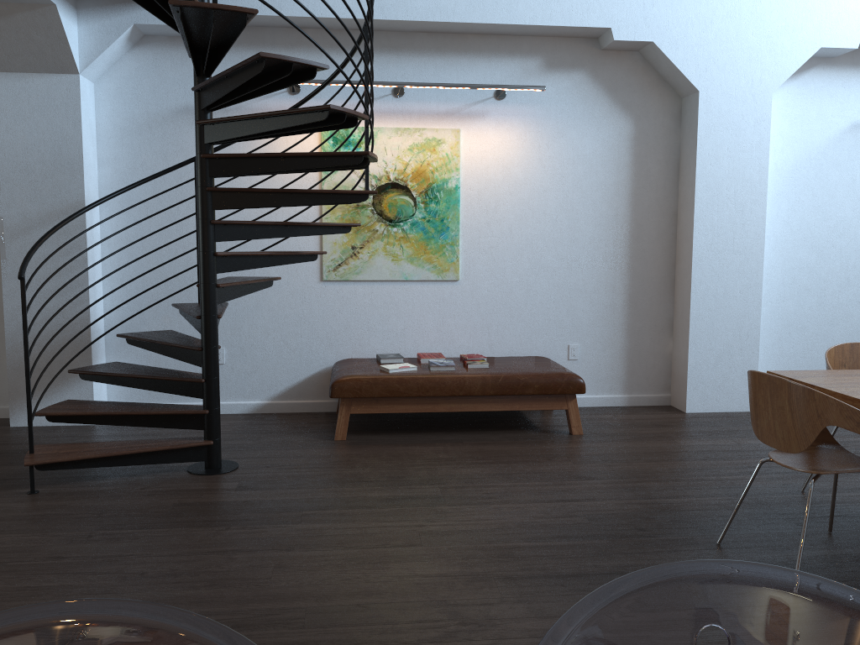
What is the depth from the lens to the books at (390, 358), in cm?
577.8
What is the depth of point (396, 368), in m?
5.365
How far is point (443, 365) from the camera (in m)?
5.444
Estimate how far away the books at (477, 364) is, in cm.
554.9
